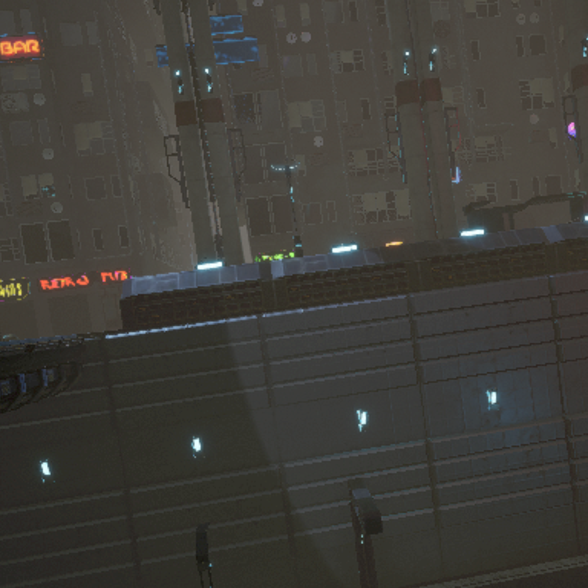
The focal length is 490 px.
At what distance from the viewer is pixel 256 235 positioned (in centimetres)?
2922

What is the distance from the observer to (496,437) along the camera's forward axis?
759 inches

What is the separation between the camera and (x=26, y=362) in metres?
14.4

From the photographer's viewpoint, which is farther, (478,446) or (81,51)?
(81,51)

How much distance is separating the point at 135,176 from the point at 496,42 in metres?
24.5

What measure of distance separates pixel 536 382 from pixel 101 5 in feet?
105

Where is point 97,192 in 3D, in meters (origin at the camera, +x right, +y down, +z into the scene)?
(-11.62, -5.91, 30.65)

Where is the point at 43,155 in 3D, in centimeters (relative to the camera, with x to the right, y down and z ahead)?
(-1380, -754, 2893)

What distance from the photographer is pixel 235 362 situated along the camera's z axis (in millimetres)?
19062

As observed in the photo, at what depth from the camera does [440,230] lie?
79.8 feet

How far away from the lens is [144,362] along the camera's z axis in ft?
62.1

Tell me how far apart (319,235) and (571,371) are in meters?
16.4

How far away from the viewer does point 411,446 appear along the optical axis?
62.8ft

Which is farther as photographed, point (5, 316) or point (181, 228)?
point (181, 228)

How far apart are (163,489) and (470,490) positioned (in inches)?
485

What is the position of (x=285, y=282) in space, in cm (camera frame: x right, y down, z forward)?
(-27, -37, 1981)

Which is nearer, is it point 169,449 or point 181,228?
point 169,449

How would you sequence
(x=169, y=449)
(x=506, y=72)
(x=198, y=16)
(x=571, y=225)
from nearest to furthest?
1. (x=169, y=449)
2. (x=571, y=225)
3. (x=198, y=16)
4. (x=506, y=72)

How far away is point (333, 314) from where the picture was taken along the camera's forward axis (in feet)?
63.3

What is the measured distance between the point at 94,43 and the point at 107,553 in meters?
27.9

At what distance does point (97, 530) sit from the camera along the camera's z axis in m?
18.6

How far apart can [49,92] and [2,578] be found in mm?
24440

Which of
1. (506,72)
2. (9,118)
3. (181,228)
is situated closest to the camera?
(9,118)
